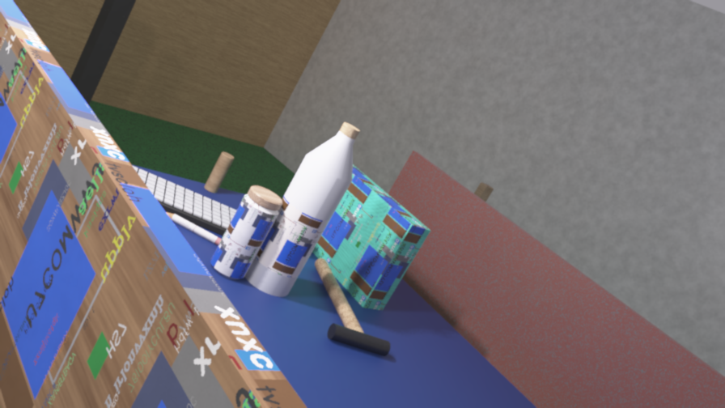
Given the box at pixel (370, 242) and the bottle at pixel (304, 214), return the one closer to the camera. Answer in JSON.
=> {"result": "bottle"}
Given the point at (228, 391) and the point at (441, 389), return the one closer to the camera. Answer in JSON.
=> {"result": "point at (228, 391)"}
Given the point at (468, 209) and the point at (269, 260), return the one closer to the camera. Answer in JSON.
=> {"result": "point at (269, 260)"}
Given the point at (237, 196) and the marker at pixel (194, 228), return the one closer to the camera. Answer in JSON.
=> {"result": "marker at pixel (194, 228)"}
Given the jar at pixel (246, 232) and the point at (361, 235), return the one closer to the camera. Answer in JSON.
=> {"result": "jar at pixel (246, 232)"}
Is the point at (333, 283) at less than 0.94 meters from the camera? Answer in JSON.
=> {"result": false}
